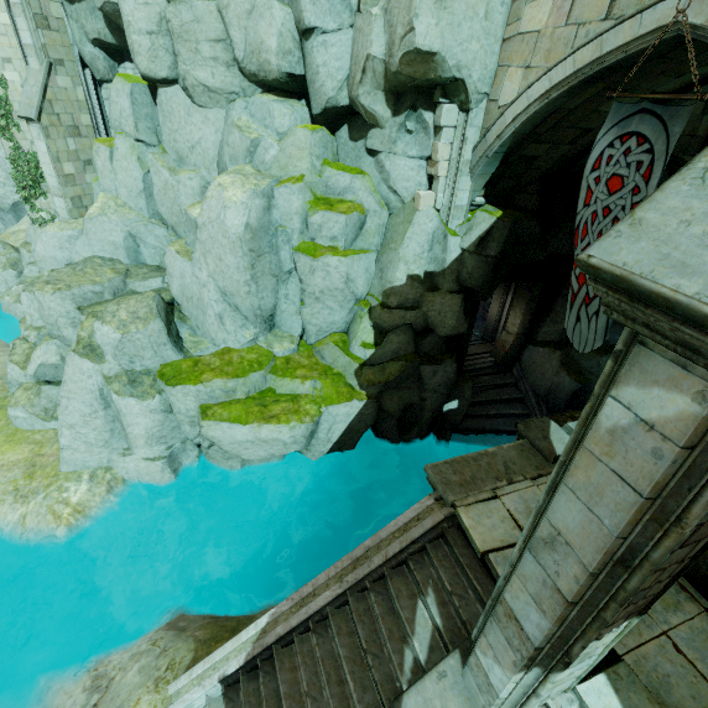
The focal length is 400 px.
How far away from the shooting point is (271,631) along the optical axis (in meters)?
6.69

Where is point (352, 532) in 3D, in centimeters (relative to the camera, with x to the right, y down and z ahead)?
(-6, 536, 1179)

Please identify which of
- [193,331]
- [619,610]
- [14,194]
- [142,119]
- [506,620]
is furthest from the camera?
[14,194]

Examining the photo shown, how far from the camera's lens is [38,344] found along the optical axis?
13702 millimetres

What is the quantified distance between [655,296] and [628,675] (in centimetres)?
524

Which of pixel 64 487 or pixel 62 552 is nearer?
pixel 62 552

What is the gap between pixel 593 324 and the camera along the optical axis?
8.68m

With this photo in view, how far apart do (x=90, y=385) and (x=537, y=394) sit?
1544 cm

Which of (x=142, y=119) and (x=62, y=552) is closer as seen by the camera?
(x=62, y=552)

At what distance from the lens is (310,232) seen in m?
12.6

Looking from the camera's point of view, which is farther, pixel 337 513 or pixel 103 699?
pixel 337 513

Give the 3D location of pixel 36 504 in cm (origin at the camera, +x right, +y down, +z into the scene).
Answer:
(-899, 427, 1125)

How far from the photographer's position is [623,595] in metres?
2.76

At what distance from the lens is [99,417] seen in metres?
11.8

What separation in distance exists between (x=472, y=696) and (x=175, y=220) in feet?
53.3

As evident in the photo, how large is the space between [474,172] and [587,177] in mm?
3812

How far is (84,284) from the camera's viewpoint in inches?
521

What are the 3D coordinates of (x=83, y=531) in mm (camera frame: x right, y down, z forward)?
(-7617, 5012, 11163)

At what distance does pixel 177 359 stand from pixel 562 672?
38.8 feet

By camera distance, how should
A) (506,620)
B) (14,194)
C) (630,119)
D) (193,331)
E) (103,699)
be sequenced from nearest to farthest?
(506,620) → (630,119) → (103,699) → (193,331) → (14,194)

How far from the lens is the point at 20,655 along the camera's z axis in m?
8.79

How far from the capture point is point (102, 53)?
14807 mm

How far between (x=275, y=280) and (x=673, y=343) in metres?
12.2
